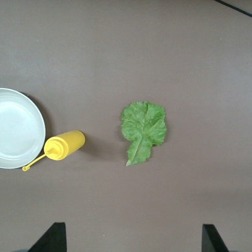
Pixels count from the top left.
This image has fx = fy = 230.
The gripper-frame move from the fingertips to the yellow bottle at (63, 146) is 6.2 inches to the left, 0.9 inches up and 11.7 inches forward.
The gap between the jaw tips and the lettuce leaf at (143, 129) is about 16.4 inches.
